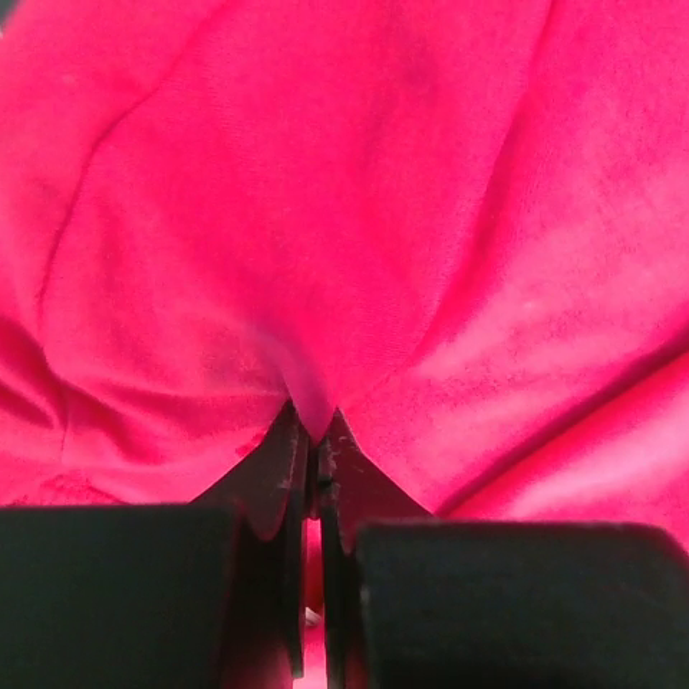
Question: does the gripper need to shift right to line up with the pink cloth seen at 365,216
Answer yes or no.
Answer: Yes

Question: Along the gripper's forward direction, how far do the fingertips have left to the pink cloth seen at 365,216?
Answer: 1.8 centimeters or so.

